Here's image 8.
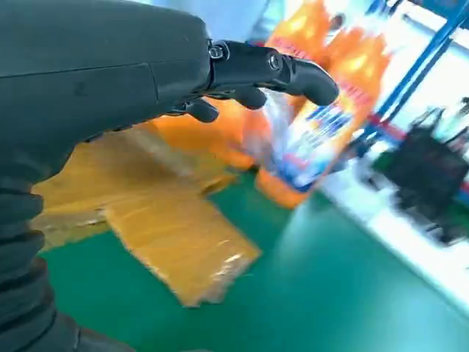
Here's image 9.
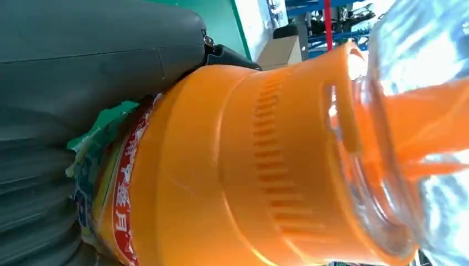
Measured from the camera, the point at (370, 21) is 333.2 cm away.
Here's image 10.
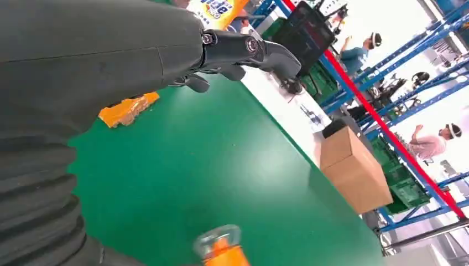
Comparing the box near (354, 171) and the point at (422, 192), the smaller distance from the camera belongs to the box near (354, 171).
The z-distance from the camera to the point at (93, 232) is 25.3 cm.
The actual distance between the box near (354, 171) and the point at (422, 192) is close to 214.0 cm.
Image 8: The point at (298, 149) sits 44.9 cm from the camera.
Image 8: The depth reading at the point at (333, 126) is 43.1 cm.
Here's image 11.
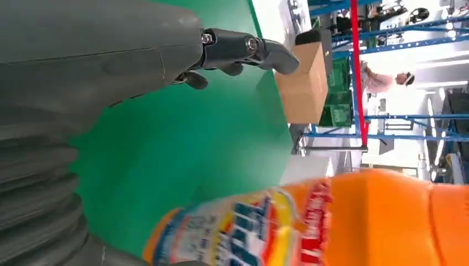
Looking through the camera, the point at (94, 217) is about 30.0 cm away.
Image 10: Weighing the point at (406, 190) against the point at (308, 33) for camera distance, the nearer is the point at (308, 33).
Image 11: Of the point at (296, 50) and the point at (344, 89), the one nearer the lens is the point at (296, 50).
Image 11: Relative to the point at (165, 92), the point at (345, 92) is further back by 208.3 cm.
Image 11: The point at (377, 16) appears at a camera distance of 316.5 cm.
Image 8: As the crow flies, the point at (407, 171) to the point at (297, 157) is 154.5 cm.
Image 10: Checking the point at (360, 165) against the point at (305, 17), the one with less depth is the point at (360, 165).
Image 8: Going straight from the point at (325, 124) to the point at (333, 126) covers 1.1 cm.
